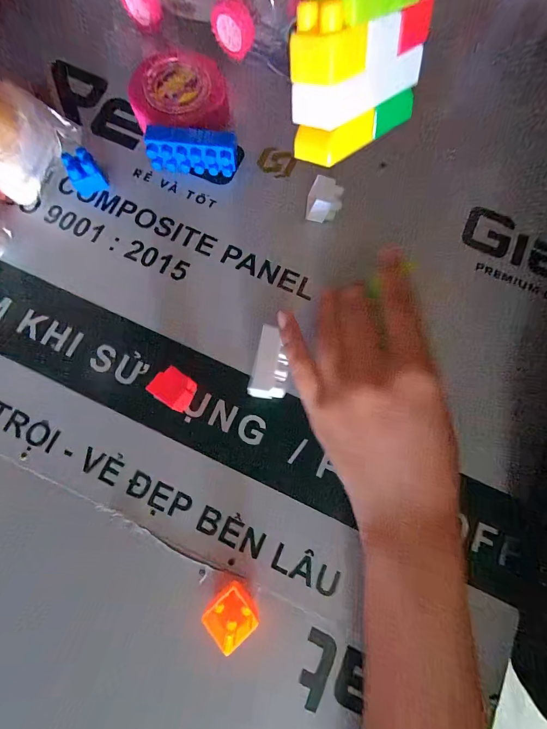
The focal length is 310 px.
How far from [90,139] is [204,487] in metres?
0.250

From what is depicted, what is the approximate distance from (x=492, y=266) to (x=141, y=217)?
0.796 feet

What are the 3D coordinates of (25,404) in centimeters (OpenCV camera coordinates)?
(-14.8, 2.4, 18.6)

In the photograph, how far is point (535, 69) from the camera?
25.7 cm

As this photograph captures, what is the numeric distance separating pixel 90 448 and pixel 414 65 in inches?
9.61

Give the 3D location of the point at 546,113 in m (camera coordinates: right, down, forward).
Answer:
(0.248, -0.228, 0.282)

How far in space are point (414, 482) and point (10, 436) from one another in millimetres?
222

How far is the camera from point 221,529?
0.563 ft

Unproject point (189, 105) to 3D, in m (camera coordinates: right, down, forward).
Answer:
(-0.058, -0.179, 0.214)

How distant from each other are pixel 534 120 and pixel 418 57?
0.264 m

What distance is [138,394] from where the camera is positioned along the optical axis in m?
0.187

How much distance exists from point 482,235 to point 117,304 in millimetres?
252

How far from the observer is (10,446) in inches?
7.08

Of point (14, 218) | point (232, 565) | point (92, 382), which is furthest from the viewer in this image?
point (14, 218)

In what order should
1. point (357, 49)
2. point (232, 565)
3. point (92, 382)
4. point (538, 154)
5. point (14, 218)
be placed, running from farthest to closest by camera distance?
point (538, 154) → point (14, 218) → point (92, 382) → point (232, 565) → point (357, 49)

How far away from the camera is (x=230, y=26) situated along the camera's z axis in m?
0.209

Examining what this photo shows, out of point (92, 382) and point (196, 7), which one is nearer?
point (92, 382)

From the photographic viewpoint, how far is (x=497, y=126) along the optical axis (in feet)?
0.973

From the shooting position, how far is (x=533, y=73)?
259mm

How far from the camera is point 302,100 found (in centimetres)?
11.5

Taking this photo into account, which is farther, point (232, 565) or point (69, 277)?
point (69, 277)

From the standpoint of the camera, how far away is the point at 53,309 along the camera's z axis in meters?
0.199
